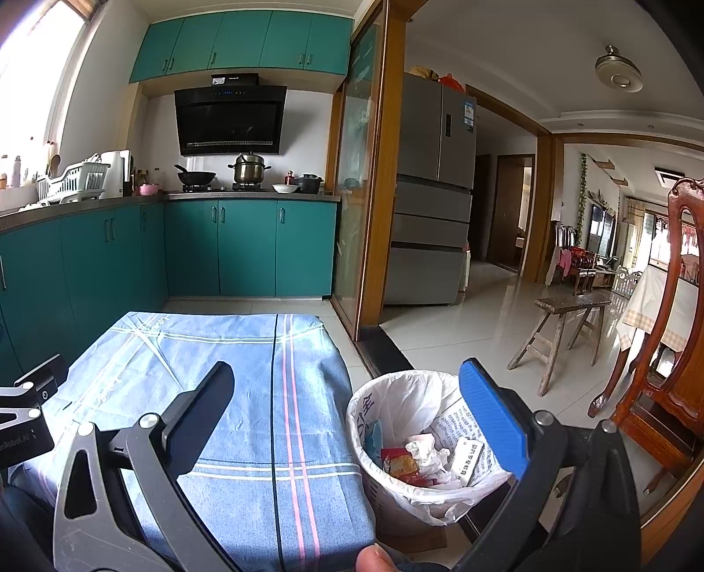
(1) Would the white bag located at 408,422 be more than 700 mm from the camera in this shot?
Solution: No.
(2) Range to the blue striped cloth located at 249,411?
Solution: 33.0 cm.
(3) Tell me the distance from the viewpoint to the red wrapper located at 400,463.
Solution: 36.2 cm.
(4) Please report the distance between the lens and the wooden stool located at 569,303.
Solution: 103.1 cm.
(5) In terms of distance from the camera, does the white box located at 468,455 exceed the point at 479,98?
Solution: No.
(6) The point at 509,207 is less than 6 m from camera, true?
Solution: Yes.
